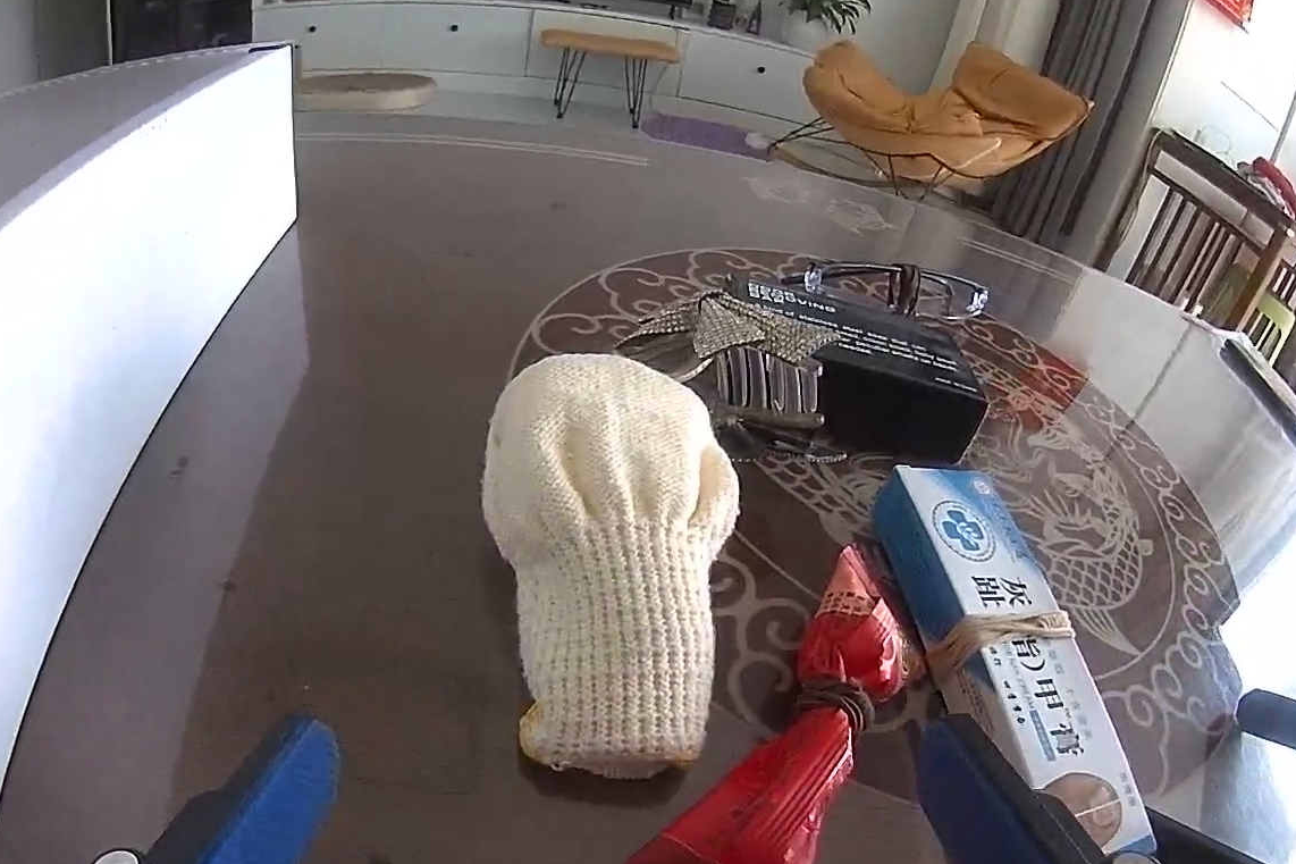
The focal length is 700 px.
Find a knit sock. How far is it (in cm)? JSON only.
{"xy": [611, 551], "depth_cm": 15.2}
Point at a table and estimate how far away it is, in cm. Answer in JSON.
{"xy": [368, 459], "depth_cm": 20.6}
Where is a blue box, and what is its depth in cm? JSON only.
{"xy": [1001, 628], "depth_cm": 17.1}
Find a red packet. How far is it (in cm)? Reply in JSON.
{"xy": [752, 822], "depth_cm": 12.0}
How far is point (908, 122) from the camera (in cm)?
162.3
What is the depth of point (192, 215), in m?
0.201
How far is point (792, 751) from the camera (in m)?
0.135
